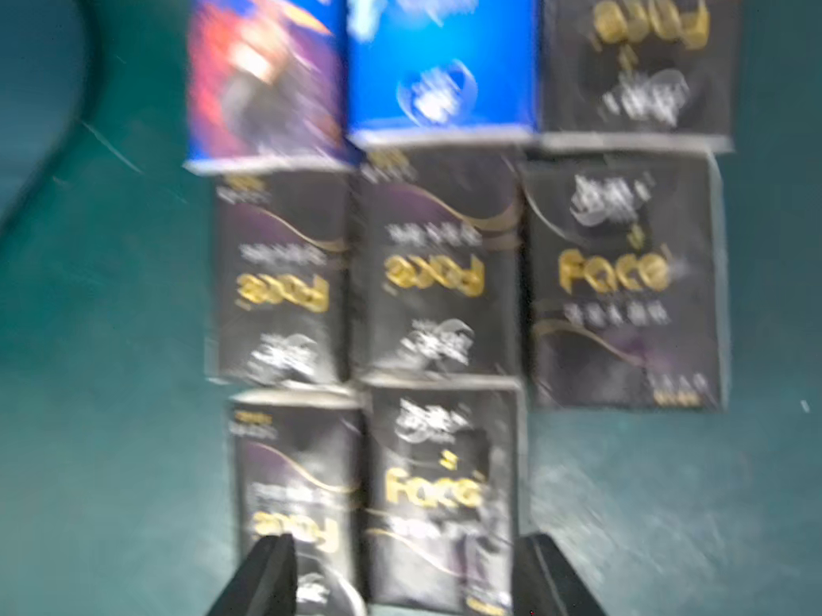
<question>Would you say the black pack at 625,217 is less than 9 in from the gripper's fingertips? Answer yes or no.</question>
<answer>Yes.</answer>
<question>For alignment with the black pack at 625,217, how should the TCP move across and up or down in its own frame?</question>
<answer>2.5 in to the right and 1.5 in up.</answer>
